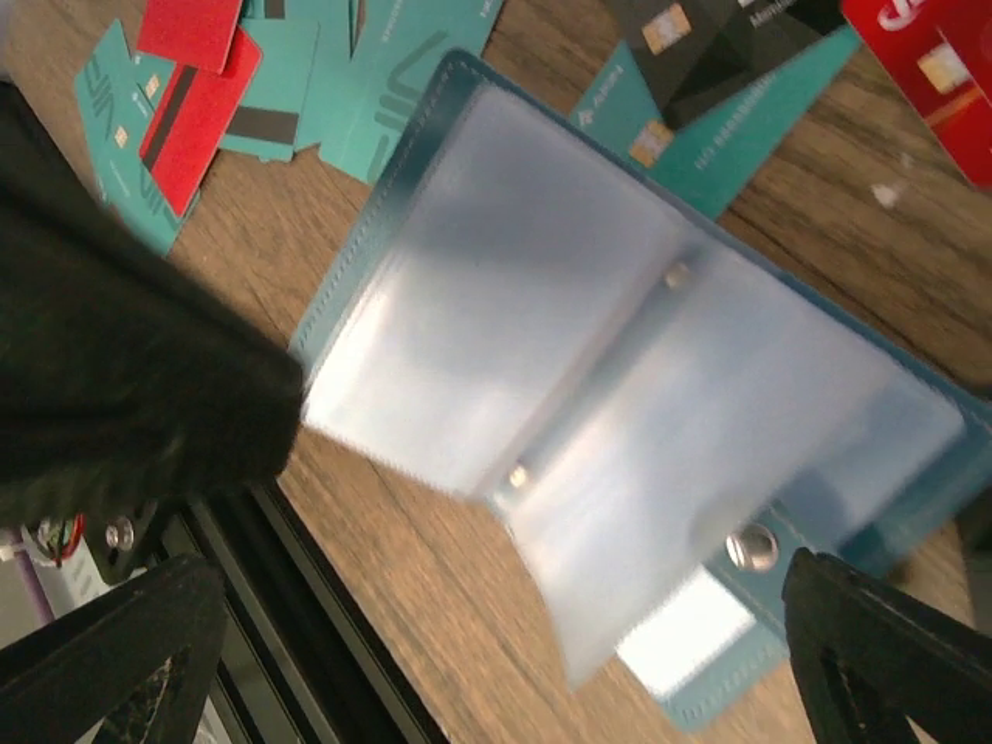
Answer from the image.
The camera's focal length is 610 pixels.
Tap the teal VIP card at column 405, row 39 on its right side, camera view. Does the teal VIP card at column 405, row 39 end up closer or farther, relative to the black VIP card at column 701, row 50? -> Farther
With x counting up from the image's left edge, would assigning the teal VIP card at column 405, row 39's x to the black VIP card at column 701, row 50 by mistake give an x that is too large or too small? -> Too small
